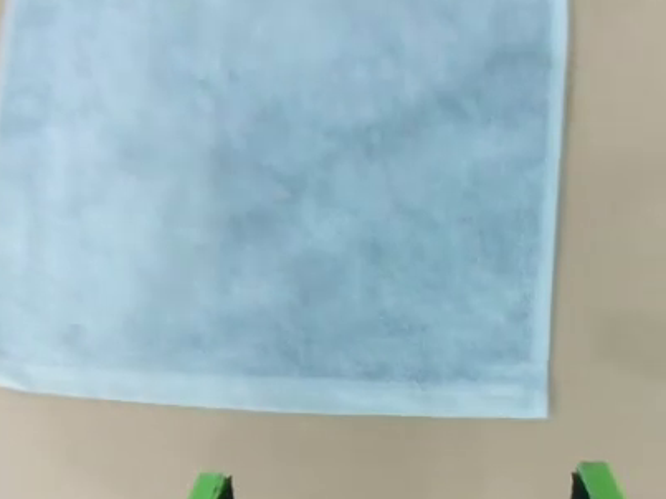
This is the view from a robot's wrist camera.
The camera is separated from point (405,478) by 11.6 in.
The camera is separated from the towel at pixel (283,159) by 11.8 in.
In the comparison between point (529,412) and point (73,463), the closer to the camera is point (529,412).
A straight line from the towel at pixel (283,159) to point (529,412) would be 6.9 in long.
